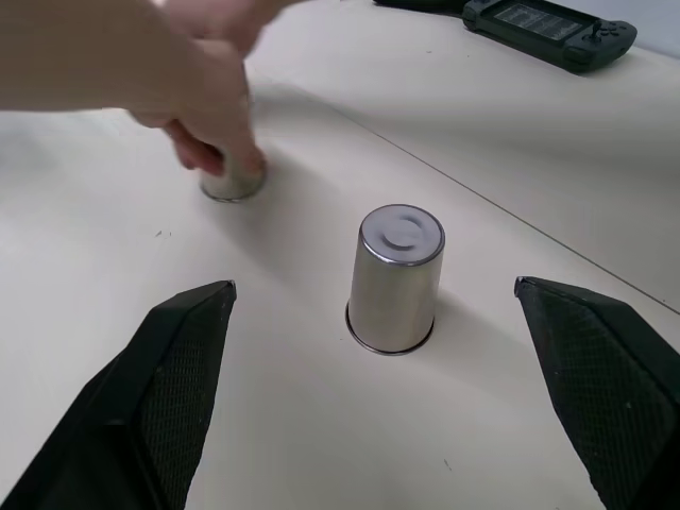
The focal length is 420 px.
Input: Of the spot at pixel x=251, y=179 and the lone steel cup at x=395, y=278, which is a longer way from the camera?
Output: The spot at pixel x=251, y=179.
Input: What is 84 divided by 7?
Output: 12
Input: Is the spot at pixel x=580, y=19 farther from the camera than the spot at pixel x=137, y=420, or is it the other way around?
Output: The spot at pixel x=580, y=19.
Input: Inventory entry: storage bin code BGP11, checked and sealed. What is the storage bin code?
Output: BGP11
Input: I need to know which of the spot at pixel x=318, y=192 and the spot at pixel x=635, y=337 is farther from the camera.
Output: The spot at pixel x=318, y=192.
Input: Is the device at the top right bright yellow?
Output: No, the device at the top right is black.
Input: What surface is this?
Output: It is a plain white tabletop with a thin dark seam running across it.
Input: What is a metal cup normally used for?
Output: It is normally used for holding drinks.
